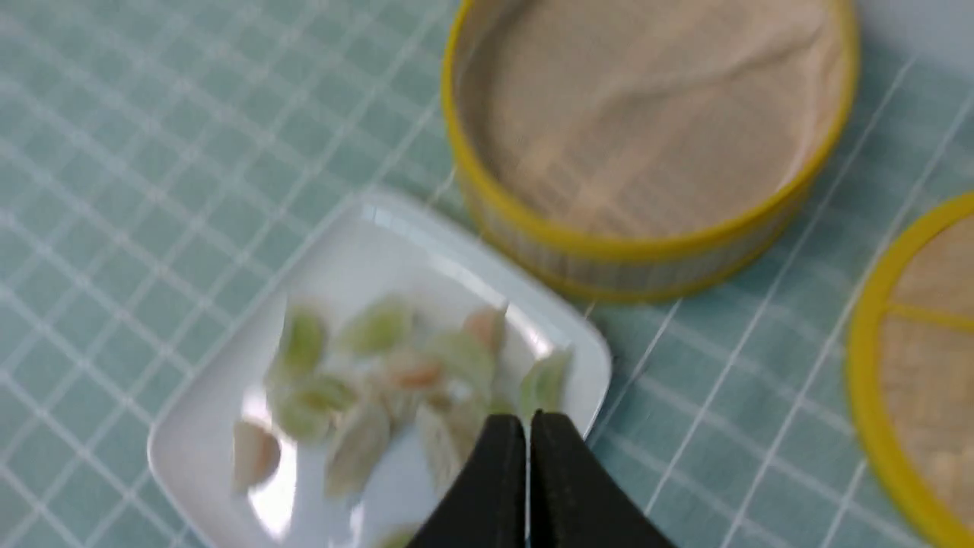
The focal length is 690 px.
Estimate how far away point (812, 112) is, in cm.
45.5
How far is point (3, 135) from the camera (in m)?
0.609
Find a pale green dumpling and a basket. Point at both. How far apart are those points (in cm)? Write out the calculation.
Pale green dumpling: pixel (377, 329), depth: about 46.5 cm
Basket: pixel (647, 113), depth: about 49.5 cm
Difference in the image plane: about 24.3 cm
Depth difference = 49.5 - 46.5 = 3.0 cm
Total distance = sqrt(difference in the image plane^2 + depth difference^2) = sqrt(24.3^2 + 3.0^2) = 24.5 cm
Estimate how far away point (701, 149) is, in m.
0.481
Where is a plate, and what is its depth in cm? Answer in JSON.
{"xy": [383, 248], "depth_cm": 50.1}
